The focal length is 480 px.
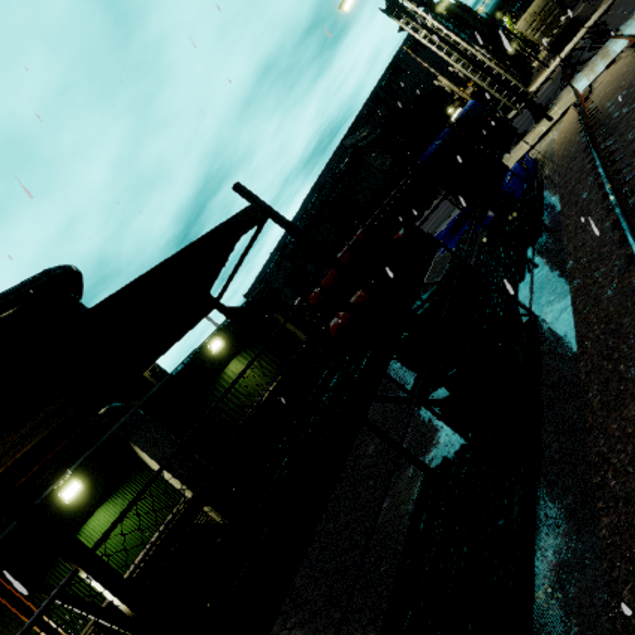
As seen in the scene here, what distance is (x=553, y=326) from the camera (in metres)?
7.79

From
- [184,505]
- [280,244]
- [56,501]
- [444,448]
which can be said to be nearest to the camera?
[444,448]

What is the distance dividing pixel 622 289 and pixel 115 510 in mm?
10570

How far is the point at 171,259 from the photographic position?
457cm

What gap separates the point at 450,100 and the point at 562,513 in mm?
59579

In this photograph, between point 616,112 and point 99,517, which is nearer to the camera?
point 99,517

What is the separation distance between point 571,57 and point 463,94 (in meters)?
13.2

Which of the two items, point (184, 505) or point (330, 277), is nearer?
point (330, 277)

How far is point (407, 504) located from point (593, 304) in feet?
12.6

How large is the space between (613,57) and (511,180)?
506cm

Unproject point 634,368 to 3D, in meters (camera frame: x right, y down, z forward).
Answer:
(3.10, 0.54, 5.23)

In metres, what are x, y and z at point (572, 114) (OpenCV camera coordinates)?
(8.61, -6.95, 18.45)

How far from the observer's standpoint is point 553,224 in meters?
11.5

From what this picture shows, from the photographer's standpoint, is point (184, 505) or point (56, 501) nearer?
point (56, 501)

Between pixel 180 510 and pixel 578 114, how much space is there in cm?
1613

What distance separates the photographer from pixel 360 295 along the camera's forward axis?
657cm

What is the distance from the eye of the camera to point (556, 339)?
7390 millimetres

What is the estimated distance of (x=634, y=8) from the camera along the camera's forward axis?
25862 millimetres

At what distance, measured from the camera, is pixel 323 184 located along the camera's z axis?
5127cm

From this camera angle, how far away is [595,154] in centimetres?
1109

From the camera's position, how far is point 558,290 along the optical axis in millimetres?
8640

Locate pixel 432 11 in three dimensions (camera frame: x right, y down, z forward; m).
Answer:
(14.59, -40.77, 69.62)

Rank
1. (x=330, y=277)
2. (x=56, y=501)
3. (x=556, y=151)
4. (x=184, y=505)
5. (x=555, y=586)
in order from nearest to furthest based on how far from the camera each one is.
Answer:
1. (x=555, y=586)
2. (x=330, y=277)
3. (x=56, y=501)
4. (x=184, y=505)
5. (x=556, y=151)
